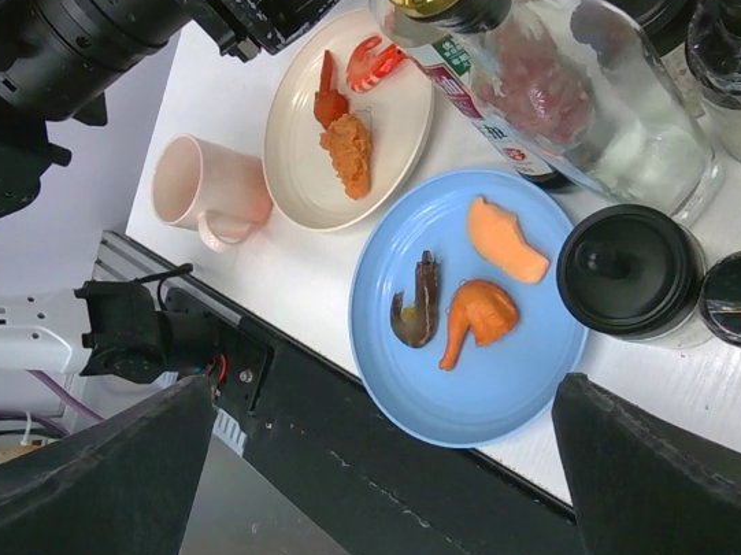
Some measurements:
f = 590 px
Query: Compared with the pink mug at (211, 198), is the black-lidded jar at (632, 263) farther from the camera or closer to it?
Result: Closer
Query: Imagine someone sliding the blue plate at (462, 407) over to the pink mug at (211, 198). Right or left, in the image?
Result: Left
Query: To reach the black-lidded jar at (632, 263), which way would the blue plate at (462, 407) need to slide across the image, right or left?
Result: Right
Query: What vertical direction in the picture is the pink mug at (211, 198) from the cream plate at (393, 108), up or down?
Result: Down
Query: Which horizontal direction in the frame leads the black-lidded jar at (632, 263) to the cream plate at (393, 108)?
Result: Left
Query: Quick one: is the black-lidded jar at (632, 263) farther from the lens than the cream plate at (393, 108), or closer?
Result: Closer
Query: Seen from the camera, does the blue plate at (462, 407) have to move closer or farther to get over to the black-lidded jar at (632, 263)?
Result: Closer
